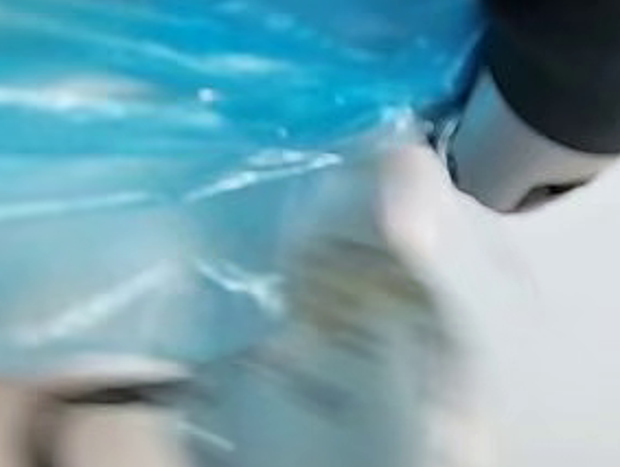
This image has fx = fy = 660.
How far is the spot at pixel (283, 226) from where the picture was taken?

0.165 meters

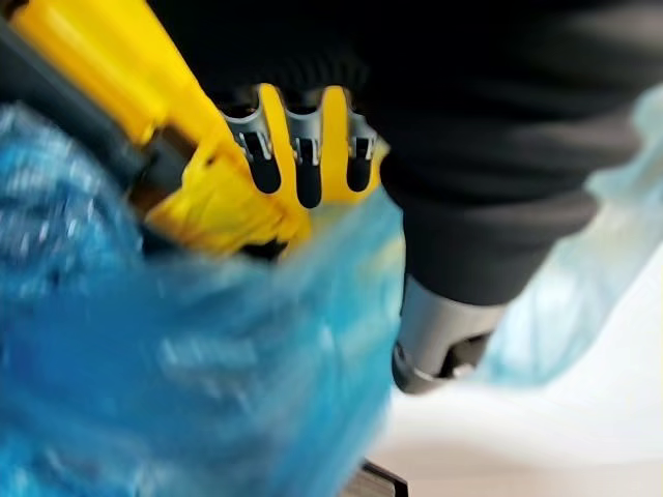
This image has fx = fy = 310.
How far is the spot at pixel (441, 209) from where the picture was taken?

0.067 meters

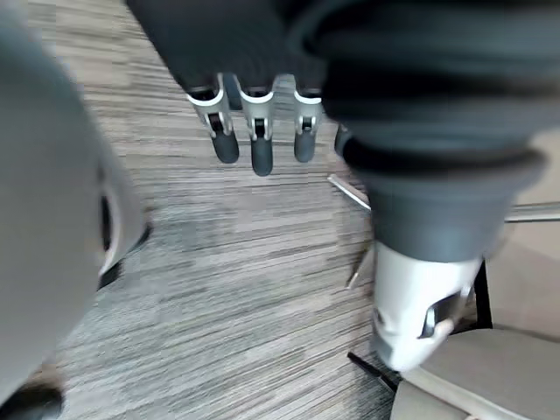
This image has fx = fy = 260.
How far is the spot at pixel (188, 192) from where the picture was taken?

0.547 meters

